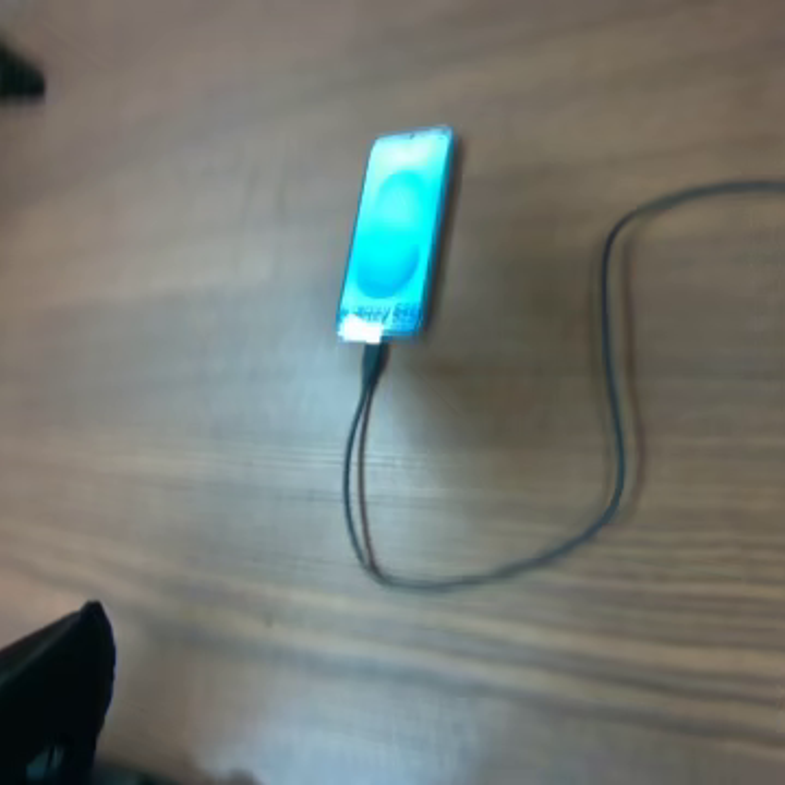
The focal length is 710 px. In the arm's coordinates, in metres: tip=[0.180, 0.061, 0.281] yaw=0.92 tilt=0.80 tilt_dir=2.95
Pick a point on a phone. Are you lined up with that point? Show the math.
Phone: at (382, 308)
Spot straight below the gripper: (698, 603)
Error right in the image ~ -0.185 m
Error up in the image ~ 0.186 m
Image right, in the arm's axes = (cos(yaw), sin(yaw)) = (cos(0.92), sin(0.92)) = (0.606, 0.796)
Image up, in the arm's axes = (-sin(yaw), cos(yaw)) = (-0.796, 0.606)
Move = error right * image right + error up * image up = -0.185 * (0.606, 0.796) + 0.186 * (-0.796, 0.606) = (-0.260, -0.035) m
New position = tip + move = (0.180, 0.061) + (-0.260, -0.035) = (-0.080, 0.026) m
Length of the move = sqrt((-0.260)**2 + (-0.035)**2) = 0.262 m
Lined up (within 0.02 m)? 0.262 >= 0.02, so no
